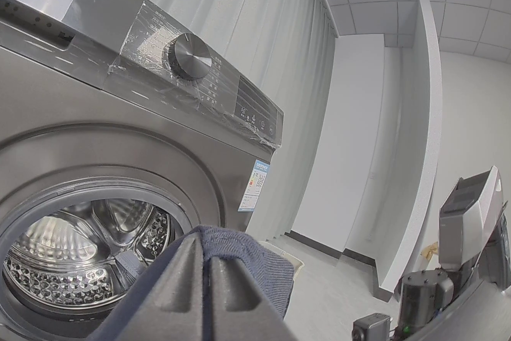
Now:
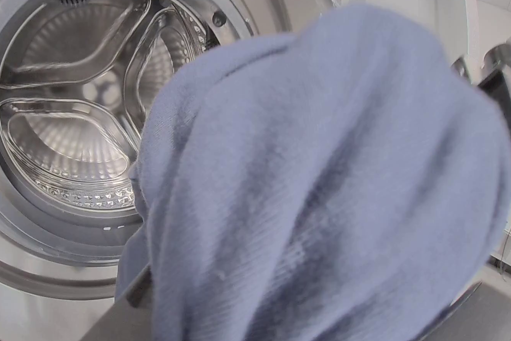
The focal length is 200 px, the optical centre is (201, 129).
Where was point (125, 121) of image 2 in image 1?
[95, 222]
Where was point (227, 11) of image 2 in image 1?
[163, 207]
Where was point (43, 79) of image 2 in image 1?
hidden
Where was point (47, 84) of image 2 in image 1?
hidden
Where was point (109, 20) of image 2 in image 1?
hidden
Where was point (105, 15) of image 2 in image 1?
hidden
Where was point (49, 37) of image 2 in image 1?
hidden
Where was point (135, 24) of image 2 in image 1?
hidden
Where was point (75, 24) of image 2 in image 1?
hidden
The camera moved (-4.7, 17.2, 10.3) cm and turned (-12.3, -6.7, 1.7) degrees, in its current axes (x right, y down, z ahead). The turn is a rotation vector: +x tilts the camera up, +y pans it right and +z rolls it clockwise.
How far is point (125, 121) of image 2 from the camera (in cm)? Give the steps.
In image 1: (95, 222)
Lens distortion: too large to triangulate
Depth ≈ 45.8 cm
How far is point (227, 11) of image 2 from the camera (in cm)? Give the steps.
In image 1: (163, 207)
Lens distortion: too large to triangulate
Depth ≈ 18.9 cm
